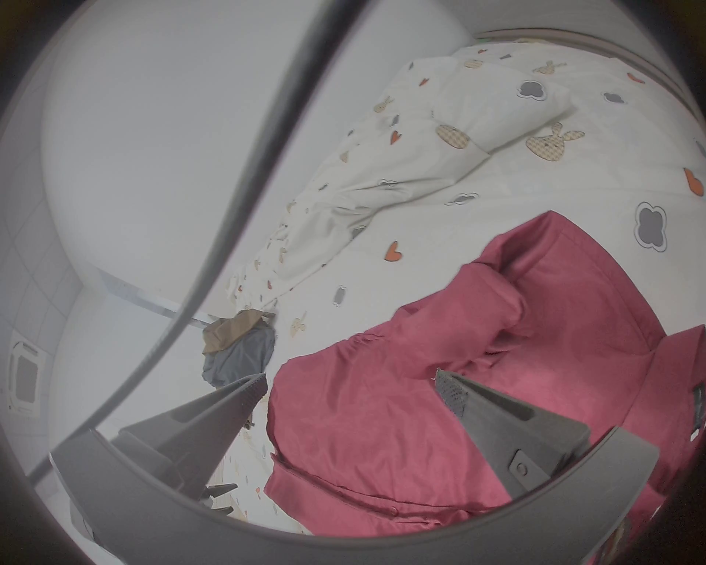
Input: Depth-wise, how much farther is point [249, 443] than point [507, 257]? (Unit: centimeters) Tell me briefly.
Output: 35.3 cm farther.
Input: Depth-wise, how much farther is point [267, 236] than point [282, 252]? (Unit: centimeters) Tell me briefly.
Output: 45.8 cm farther.
Input: Depth-wise, how much farther is point [215, 366] than point [508, 353]? (Unit: centimeters) Tell me briefly.
Output: 40.3 cm farther.
Input: Calculate the distance from point [282, 252] to point [507, 257]. (Unit: centimeters) Answer in a sentence.
Output: It comes to 60.8 cm.
Input: Compute the depth of point [388, 367] in camera coordinates. (Unit: centimeters) Tell me briefly.
Output: Around 23.2 cm.
